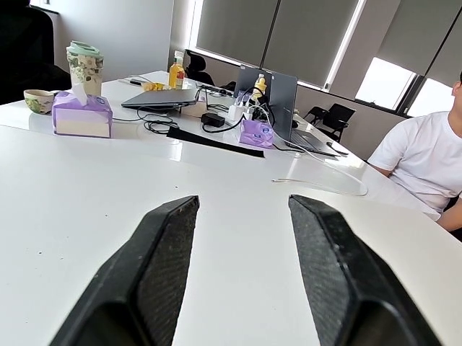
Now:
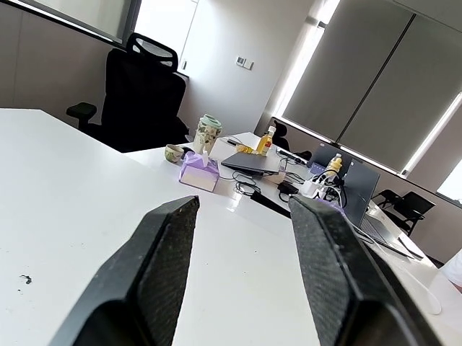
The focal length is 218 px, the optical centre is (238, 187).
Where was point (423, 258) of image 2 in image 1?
[348, 155]
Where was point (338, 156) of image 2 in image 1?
[260, 76]
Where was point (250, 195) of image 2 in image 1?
[166, 133]
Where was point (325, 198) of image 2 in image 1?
[254, 120]
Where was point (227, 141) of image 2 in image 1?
[130, 82]
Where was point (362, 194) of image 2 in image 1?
[286, 106]
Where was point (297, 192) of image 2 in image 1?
[223, 121]
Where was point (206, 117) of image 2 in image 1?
[74, 45]
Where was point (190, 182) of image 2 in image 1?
[71, 130]
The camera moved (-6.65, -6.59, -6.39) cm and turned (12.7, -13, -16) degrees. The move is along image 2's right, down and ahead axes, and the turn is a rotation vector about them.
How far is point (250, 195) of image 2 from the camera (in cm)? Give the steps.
Same point in image 1: (166, 133)
Lens distortion: small
Corrected for the turn = (166, 133) rotated by (-12.7, 13, 16) degrees = (229, 173)
Shift in y = 173 - 195 = -22 px
Pixels from centre = 173 - 187 = -14 px
Depth = (focal length · move down - pixels from centre · move ahead) / shift = (218 · (-6.59) - (-14) · (-6.39)) / (-22) = (-1436.62 - 89.46) / (-22) = -1526.08 / (-22) = 69.4 cm
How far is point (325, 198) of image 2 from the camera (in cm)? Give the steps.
Same point in image 1: (254, 120)
Lens distortion: small
Corrected for the turn = (254, 120) rotated by (-12.7, 13, 16) degrees = (315, 182)
Shift in y = 182 - 198 = -16 px
Pixels from centre = 182 - 187 = -5 px
Depth = (focal length · move down - pixels from centre · move ahead) / shift = (218 · (-6.59) - (-5) · (-6.39)) / (-16) = (-1436.62 - 31.95) / (-16) = -1468.57 / (-16) = 91.8 cm
